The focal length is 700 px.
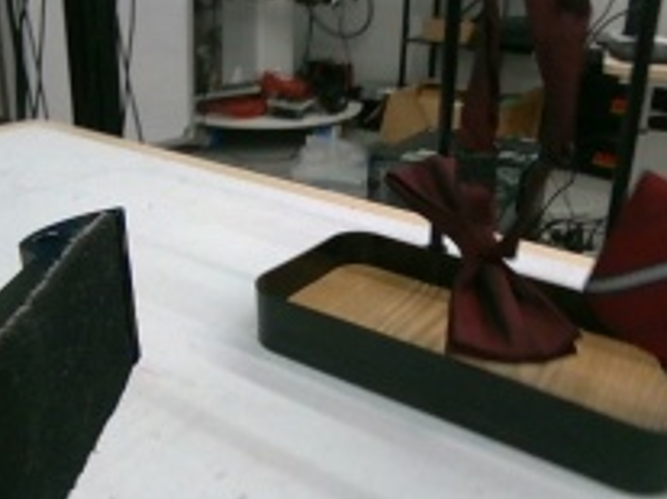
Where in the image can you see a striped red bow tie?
(662, 259)

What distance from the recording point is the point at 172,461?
266mm

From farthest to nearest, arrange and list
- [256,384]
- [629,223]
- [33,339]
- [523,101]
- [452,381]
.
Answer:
[523,101] → [256,384] → [452,381] → [629,223] → [33,339]

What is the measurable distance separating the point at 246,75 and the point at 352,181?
35.84 inches

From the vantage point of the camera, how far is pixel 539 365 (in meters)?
0.32

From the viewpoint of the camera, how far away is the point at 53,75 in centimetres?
179.8

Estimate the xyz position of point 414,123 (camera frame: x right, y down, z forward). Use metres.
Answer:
(0.319, -0.499, 2.755)

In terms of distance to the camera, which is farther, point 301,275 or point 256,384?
point 301,275

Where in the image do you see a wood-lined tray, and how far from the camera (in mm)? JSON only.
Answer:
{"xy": [381, 342], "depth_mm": 299}

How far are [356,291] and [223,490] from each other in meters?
0.15

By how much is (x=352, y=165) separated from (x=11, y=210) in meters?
2.32

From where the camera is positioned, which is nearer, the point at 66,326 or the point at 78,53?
the point at 66,326

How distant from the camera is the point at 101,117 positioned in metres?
1.50

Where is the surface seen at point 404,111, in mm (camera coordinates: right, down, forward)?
(284, -555, 2782)

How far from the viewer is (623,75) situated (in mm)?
1305

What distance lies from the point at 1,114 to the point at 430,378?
223.6 cm

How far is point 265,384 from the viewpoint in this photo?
314 millimetres

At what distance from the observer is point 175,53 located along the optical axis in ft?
8.46

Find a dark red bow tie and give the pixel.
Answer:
[484,275]

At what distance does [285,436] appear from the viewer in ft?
0.93
